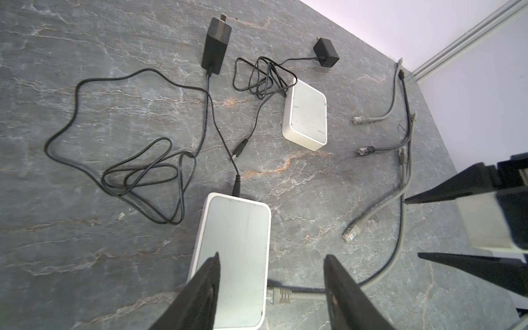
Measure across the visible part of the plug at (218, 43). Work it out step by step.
Actual size ≈ 2.6 cm
Endpoints: (205, 40), (226, 45)
Apparent size = √((226 − 205)² + (45 − 40)²) = 22 px
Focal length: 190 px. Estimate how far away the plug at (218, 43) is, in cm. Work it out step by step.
Depth = focal length × actual size ÷ apparent size = 190 × 2.6 ÷ 22 = 22.5 cm
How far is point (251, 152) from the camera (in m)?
0.247
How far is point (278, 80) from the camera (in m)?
0.323
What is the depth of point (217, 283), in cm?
9.0
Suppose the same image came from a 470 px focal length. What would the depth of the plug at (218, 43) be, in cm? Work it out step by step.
Depth = focal length × actual size ÷ apparent size = 470 × 2.6 ÷ 22 = 55.5 cm
